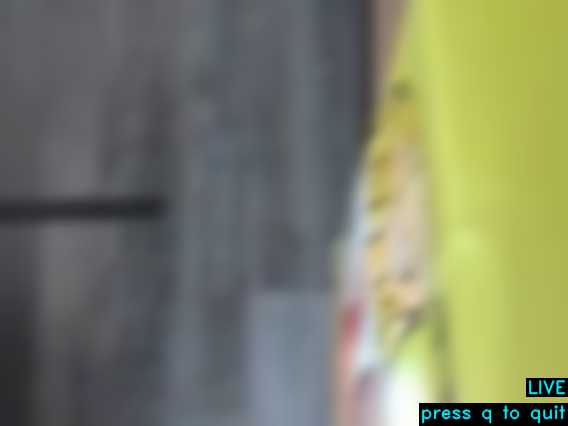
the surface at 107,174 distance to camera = 1.02 m
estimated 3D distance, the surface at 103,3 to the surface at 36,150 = 0.14 m
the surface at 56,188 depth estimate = 1.02 m
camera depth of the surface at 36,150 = 1.02 m
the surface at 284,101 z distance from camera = 1.04 m
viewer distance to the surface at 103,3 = 1.05 m
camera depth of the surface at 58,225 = 1.01 m
